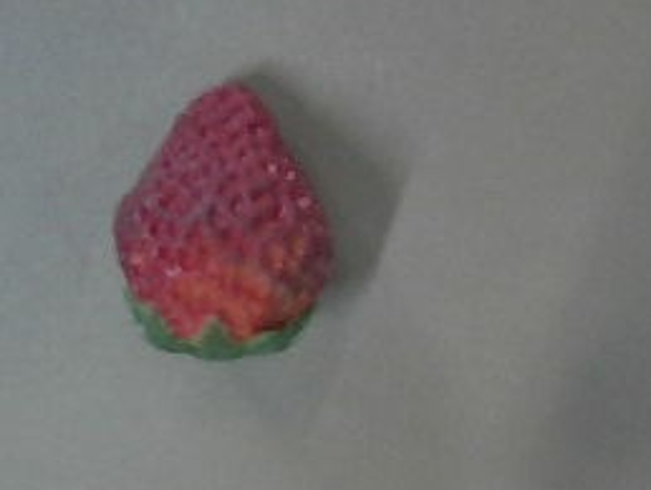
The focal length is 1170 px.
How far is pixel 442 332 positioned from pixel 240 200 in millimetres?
47

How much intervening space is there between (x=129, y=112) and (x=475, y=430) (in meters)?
0.08

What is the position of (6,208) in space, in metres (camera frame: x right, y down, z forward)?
(-0.051, -0.006, 0.191)

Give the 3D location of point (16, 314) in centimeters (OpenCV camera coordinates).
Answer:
(-5.2, 1.2, 19.8)

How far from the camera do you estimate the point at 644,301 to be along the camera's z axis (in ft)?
0.61

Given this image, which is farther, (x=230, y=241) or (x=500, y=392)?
(x=500, y=392)

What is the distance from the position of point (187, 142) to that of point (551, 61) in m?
0.06

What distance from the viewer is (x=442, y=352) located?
193 mm

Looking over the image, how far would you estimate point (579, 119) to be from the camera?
178 millimetres

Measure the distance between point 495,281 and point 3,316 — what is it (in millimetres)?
82

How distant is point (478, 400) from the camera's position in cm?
19.5

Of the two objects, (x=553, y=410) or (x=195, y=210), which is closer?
(x=195, y=210)

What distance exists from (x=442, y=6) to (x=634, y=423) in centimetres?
7.6

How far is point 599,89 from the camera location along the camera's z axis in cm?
17.6

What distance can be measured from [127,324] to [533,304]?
67 millimetres

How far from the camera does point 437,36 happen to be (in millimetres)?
176

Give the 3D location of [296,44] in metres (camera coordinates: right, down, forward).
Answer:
(-0.004, -0.030, 0.179)

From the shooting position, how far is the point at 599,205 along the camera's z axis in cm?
18.2

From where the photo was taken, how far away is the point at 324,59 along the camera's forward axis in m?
0.18

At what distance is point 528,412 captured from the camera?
0.20 m
